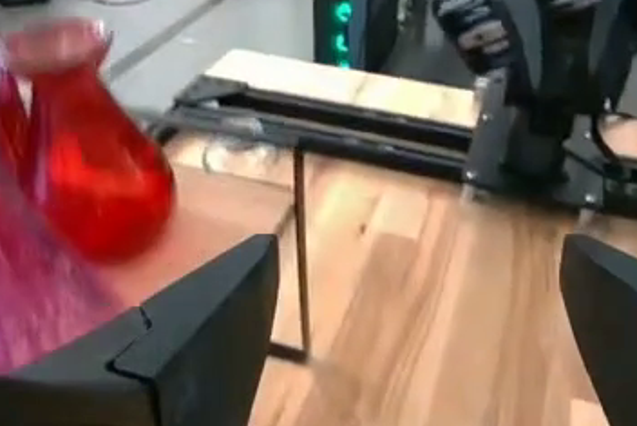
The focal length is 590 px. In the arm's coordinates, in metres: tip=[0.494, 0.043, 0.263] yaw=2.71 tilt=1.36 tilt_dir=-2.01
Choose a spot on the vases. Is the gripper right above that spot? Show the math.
Vases: pixel (91, 154)
Going straight down, the gripper lands: below the image
Error right in the image ≈ -0.129 m
Error up in the image ≈ 0.127 m
Image right, in the arm's axes = (cos(yaw), sin(yaw)) = (cos(2.71), sin(2.71)) = (-0.908, 0.418)
Image up, in the arm's axes = (-sin(yaw), cos(yaw)) = (-0.418, -0.908)
Move = error right × image right + error up × image up = -0.129 × (-0.908, 0.418) + 0.127 × (-0.418, -0.908) = (0.064, -0.169) m
Target = tip + move = (0.494, 0.043) + (0.064, -0.169) = (0.558, -0.126) m
Length of the move = √(0.064² + (-0.169)²) = 0.181 m
Lined up (within 0.02 m)? 0.181 ≥ 0.02, so no
